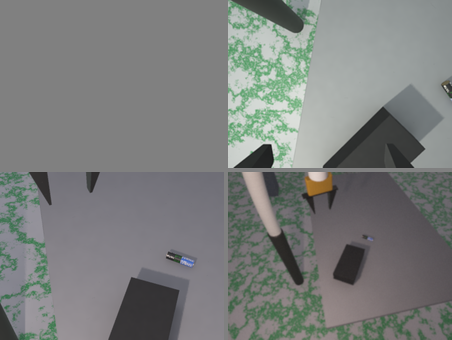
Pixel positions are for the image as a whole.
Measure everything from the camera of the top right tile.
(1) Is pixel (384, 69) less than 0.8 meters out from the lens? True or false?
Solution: True
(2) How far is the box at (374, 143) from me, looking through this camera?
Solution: 0.311 meters
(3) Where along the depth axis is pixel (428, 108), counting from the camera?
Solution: 0.358 meters
